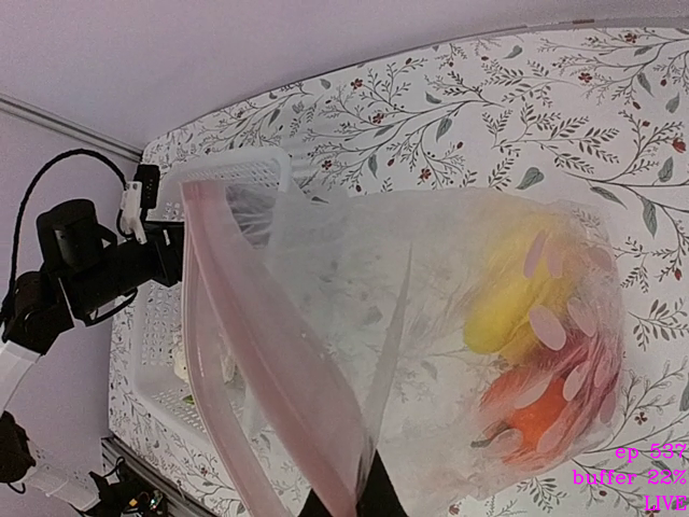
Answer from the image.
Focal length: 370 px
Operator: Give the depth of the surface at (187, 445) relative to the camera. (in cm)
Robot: 52.0
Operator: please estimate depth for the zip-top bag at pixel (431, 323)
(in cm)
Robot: 35.5
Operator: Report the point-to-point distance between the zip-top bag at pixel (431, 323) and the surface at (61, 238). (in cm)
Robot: 38.0
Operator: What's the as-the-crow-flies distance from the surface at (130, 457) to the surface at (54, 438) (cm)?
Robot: 21.7
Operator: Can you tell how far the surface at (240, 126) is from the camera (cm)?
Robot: 58.7
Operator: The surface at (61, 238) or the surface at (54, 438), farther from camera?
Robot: surface at (54, 438)
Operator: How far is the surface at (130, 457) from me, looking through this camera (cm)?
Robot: 61.8
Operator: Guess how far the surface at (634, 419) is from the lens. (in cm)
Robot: 23.9
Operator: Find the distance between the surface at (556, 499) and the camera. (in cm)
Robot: 25.8
